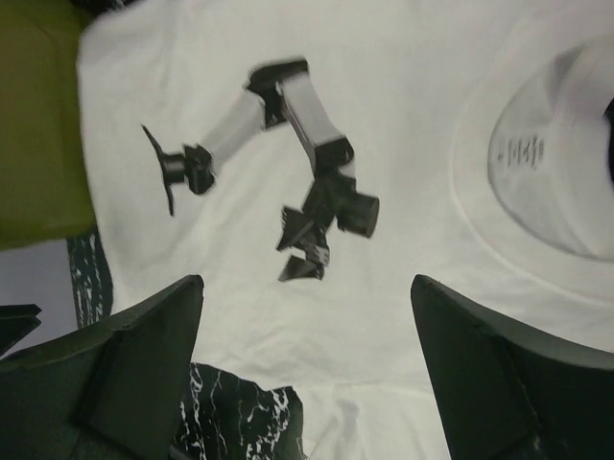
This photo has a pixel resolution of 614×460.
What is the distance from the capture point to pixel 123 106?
0.504m

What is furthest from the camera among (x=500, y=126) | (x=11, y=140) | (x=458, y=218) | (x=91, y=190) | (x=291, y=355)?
(x=91, y=190)

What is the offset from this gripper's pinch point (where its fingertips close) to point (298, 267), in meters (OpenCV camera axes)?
(-0.010, 0.015, 0.230)

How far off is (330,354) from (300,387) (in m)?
0.065

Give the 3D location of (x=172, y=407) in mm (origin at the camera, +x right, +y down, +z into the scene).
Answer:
(-43, 54, 115)

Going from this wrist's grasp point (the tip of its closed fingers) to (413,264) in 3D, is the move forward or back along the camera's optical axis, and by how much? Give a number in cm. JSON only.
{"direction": "forward", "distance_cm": 15.7}

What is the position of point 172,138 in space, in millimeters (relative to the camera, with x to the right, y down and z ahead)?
(-173, -120, 467)

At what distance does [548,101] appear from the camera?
0.235 meters

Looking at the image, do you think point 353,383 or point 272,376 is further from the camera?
point 272,376

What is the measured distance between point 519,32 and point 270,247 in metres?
0.279

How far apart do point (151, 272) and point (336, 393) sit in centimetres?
32.8

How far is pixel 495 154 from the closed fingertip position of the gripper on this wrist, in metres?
0.184

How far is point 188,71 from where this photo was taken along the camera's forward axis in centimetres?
43.0

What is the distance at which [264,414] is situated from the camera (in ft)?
1.473

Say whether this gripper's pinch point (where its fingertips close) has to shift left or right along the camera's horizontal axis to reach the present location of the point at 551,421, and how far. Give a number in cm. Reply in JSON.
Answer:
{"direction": "right", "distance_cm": 4.3}

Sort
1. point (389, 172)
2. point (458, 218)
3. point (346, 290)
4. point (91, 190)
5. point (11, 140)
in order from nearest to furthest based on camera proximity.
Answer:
point (458, 218), point (389, 172), point (346, 290), point (11, 140), point (91, 190)

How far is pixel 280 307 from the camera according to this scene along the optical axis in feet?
1.321

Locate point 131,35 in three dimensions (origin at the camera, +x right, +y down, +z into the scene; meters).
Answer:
(-0.233, -0.258, 0.484)

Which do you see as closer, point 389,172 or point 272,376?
point 389,172

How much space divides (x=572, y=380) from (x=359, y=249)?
0.275 meters

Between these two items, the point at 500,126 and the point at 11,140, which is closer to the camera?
the point at 500,126

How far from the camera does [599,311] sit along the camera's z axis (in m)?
0.236

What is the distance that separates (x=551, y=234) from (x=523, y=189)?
3.4 cm

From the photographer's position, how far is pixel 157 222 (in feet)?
1.694

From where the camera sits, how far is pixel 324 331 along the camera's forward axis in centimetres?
37.2

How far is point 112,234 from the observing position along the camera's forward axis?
58.7 cm

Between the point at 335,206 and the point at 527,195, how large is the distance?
15.4cm
